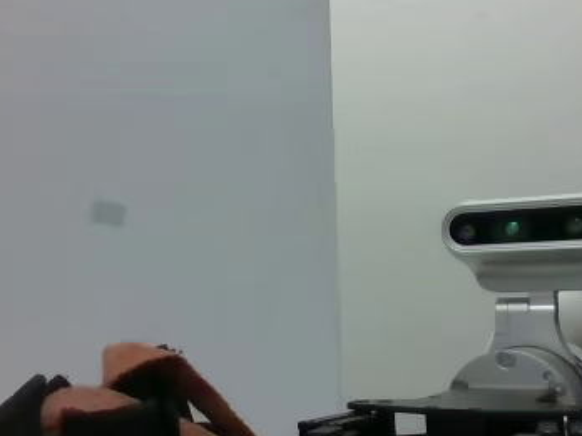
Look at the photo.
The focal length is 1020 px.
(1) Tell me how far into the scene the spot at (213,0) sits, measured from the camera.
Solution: The spot at (213,0) is at a depth of 34.4 inches.
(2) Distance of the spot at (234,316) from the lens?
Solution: The depth of the spot at (234,316) is 34.3 inches.
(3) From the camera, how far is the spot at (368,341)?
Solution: The spot at (368,341) appears at a camera distance of 77.9 inches.
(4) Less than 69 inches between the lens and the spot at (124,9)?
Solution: yes
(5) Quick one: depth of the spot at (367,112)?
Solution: The distance from the camera to the spot at (367,112) is 77.3 inches.
